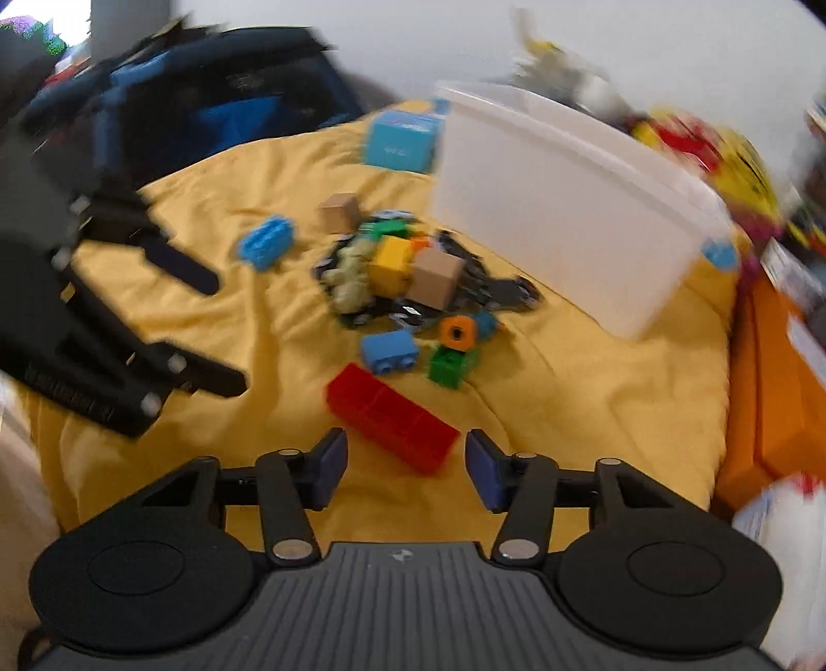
Not the length, the width: how wide is the tan cube at [434, 271]?
A: 4.6 cm
B: 3.2 cm
B: 3.2 cm
depth from camera for the tan cube at [434, 271]
A: 8.9 cm
B: 24.7 cm
C: 17.6 cm
D: 12.5 cm
B: 24.7 cm
What's the camera depth reading for the blue box at [402, 138]?
A: 41.5 cm
B: 83.6 cm
A: 41.5 cm
What is the depth value of the white bin at [566, 196]?
A: 45.2 cm
B: 26.4 cm
B: 26.4 cm
